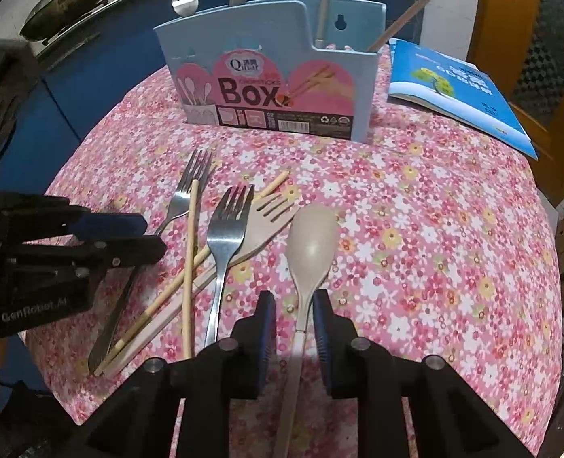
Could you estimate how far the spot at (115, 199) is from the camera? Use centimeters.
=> 18.6 cm.
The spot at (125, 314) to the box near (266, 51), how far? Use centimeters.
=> 20.1 cm.
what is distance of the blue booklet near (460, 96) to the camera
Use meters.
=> 0.214 m.
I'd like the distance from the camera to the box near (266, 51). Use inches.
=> 5.6 in.
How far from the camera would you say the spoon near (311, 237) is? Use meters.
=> 0.135 m.
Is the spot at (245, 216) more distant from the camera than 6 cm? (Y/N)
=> Y.
